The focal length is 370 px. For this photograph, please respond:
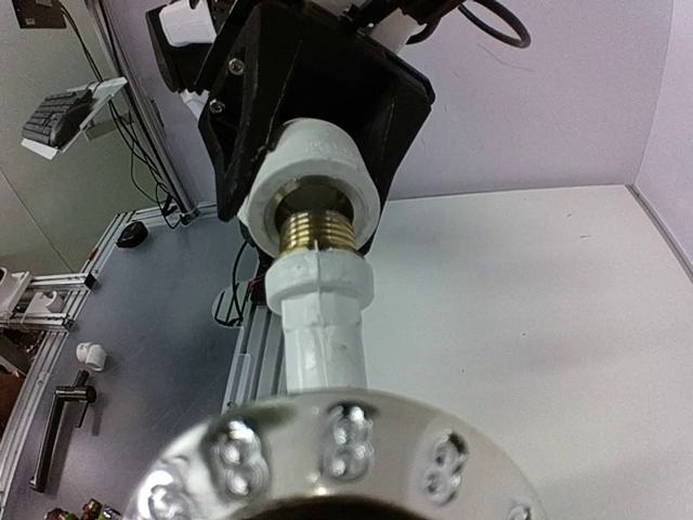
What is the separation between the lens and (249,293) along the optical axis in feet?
2.065

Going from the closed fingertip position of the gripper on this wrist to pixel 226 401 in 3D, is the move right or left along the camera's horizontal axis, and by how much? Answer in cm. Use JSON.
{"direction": "left", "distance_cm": 16.0}

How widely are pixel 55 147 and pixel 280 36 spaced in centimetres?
63.9

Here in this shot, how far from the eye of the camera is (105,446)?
45.2 centimetres

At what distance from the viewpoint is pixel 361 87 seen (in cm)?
14.4

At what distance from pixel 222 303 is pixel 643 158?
3.118ft

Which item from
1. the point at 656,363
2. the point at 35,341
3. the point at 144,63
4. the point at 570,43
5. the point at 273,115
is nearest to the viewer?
the point at 273,115

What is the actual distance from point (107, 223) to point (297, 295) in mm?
1613

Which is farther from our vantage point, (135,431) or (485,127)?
(485,127)

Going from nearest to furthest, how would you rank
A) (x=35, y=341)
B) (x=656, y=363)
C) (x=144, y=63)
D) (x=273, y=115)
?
1. (x=273, y=115)
2. (x=656, y=363)
3. (x=144, y=63)
4. (x=35, y=341)

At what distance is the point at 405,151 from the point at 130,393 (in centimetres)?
58.7

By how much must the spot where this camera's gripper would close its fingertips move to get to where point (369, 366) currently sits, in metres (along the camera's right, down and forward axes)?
(0.041, 0.095, 0.409)

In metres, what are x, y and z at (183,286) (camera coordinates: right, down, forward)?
(-0.297, 0.049, 0.673)

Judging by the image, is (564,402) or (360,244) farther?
(564,402)

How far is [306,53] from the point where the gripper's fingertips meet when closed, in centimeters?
13.9

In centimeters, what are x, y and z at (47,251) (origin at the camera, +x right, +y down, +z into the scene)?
(-150.3, -4.8, 152.2)

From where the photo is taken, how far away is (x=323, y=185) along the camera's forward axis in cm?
9.7

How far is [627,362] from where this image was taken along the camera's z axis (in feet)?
1.346

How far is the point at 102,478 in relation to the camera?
0.414 m

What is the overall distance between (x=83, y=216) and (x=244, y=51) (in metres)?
1.648

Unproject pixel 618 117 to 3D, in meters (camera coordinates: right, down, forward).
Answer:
(0.583, -0.299, 0.586)

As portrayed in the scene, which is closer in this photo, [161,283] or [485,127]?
[485,127]

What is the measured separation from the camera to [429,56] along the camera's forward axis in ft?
1.851

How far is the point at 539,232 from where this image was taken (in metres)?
0.618

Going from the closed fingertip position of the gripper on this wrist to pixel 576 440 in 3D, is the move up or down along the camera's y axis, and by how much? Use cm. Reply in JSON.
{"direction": "down", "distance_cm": 17.1}

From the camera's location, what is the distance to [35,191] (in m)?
1.263

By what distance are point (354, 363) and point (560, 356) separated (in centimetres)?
49.0
